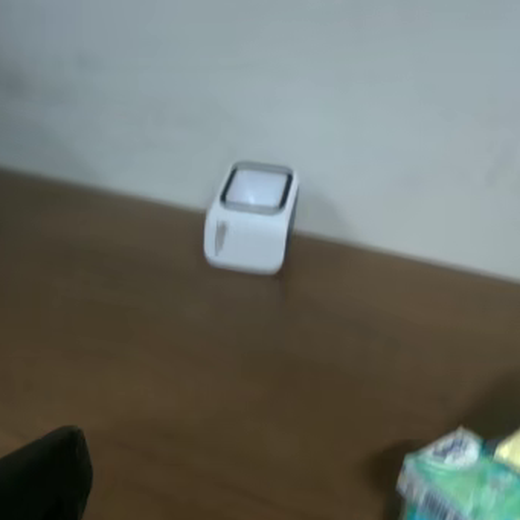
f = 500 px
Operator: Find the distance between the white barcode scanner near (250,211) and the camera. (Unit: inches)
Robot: 21.4in
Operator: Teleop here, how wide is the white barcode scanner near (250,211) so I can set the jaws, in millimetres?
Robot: 89mm
